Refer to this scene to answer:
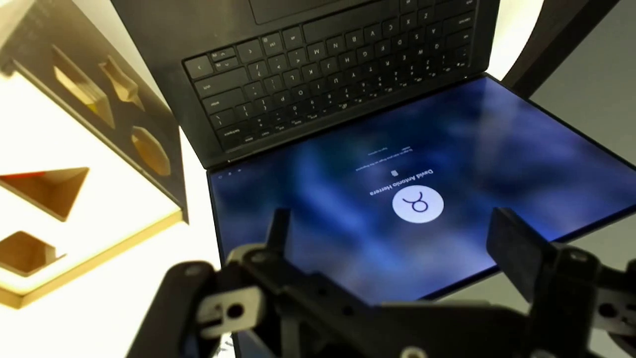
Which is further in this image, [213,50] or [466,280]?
[213,50]

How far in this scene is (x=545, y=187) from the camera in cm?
30.1

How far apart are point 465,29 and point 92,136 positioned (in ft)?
1.171

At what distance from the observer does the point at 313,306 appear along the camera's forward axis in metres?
0.087

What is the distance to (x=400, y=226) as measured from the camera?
0.301 metres

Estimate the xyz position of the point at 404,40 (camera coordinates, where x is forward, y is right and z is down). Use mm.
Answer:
(364, 84, -140)

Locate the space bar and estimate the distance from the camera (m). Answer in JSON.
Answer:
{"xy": [351, 20], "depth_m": 0.333}

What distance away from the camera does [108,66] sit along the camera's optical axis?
0.256m

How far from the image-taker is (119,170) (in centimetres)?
21.5

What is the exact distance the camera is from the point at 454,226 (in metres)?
0.292

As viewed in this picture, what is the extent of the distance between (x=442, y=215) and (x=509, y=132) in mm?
123

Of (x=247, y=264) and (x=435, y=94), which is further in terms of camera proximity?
(x=435, y=94)

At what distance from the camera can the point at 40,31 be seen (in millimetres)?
195

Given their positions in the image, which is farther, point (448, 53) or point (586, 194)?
point (448, 53)

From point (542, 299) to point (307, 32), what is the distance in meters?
0.294

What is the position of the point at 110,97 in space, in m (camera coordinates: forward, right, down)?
(0.230, -0.132, -0.052)

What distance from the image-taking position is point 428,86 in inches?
16.26

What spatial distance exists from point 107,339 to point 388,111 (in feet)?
1.677
